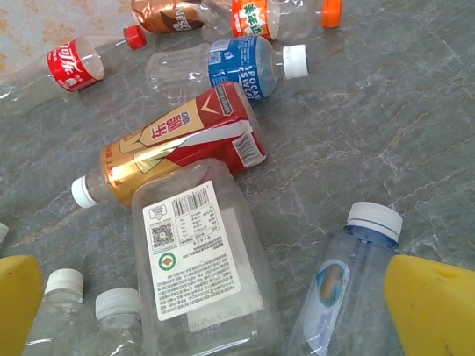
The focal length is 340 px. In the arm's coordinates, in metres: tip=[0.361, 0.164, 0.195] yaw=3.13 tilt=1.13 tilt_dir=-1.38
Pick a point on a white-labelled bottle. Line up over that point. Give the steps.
White-labelled bottle: pixel (195, 255)
Where the gripper would land: (314, 341)
Error right in the image ≈ -0.065 m
Error up in the image ≈ 0.050 m
Image right, in the arm's axes = (cos(yaw), sin(yaw)) = (cos(3.13), sin(3.13)) = (-1.000, 0.012)
Image up, in the arm's axes = (-sin(yaw), cos(yaw)) = (-0.012, -1.000)
Move = error right × image right + error up × image up = -0.065 × (-1.000, 0.012) + 0.050 × (-0.012, -1.000) = (0.064, -0.051) m
Goal = tip + move = (0.361, 0.164) + (0.064, -0.051) = (0.425, 0.113) m
Length of the move = √(0.064² + (-0.051)²) = 0.082 m
Lined up before moving (within 0.02 m)? 0.082 ≥ 0.02, so no
